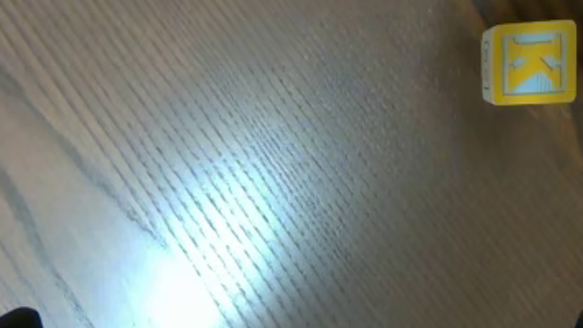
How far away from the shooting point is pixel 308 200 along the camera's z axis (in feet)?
0.841

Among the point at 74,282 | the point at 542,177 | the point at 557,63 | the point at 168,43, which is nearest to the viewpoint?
the point at 557,63

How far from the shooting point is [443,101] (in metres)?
0.235

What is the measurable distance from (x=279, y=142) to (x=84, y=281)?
134mm

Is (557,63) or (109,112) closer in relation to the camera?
(557,63)

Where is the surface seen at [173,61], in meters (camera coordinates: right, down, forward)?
(-0.057, -0.050, 0.259)

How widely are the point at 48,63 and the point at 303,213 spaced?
0.496 feet

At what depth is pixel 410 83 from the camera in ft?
0.776

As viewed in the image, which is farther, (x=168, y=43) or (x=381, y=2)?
(x=168, y=43)

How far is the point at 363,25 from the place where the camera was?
0.237 meters

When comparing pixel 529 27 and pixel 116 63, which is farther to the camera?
pixel 116 63

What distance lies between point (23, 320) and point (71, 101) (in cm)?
20.4

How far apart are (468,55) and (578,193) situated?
3.02 inches

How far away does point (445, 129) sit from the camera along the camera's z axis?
237 millimetres

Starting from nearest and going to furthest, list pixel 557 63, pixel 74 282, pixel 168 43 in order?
pixel 557 63, pixel 168 43, pixel 74 282

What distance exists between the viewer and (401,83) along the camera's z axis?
237mm

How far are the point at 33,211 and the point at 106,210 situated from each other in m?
0.044

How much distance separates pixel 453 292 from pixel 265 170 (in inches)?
4.13

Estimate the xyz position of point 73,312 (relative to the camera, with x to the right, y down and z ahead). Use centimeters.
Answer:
(-12.0, 8.2, 29.8)

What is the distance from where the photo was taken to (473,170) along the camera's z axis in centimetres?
23.7

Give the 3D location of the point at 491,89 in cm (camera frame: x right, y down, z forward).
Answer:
(7.7, -2.8, 20.3)

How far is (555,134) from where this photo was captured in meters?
0.227

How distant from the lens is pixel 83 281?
29.3 cm
